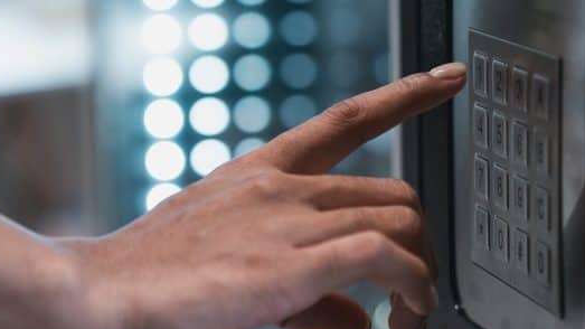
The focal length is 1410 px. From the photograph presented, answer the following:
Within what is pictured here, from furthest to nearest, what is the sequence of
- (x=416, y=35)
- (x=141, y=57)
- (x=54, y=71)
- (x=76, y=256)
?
(x=54, y=71) → (x=141, y=57) → (x=416, y=35) → (x=76, y=256)

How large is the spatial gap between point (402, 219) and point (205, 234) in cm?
9

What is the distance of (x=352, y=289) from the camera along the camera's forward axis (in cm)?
195

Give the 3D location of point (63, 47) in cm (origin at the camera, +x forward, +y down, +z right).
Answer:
(289, -24, -47)

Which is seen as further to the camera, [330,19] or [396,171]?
[330,19]

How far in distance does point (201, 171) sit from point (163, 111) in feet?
0.28

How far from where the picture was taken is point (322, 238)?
592 mm

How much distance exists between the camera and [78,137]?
323 centimetres

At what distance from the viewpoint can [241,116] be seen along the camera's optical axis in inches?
67.3

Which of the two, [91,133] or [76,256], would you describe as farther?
[91,133]

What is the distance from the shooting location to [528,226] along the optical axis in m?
0.62

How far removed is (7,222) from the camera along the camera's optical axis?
1.99 ft

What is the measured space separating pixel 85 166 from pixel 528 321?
1.16 metres

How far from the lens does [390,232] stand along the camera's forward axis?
0.62m

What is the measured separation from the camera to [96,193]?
64.9 inches

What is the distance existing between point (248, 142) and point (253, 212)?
113 centimetres

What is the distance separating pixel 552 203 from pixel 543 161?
0.06ft

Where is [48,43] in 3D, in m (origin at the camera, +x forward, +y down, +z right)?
(2.92, -0.25, -0.51)

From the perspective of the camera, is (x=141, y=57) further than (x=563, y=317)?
Yes

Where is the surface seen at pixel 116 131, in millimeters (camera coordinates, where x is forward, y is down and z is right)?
(1613, -38, -202)

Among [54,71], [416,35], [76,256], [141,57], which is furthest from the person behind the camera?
[54,71]

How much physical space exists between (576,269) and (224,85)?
1.14m

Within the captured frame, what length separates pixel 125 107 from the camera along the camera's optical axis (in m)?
1.61
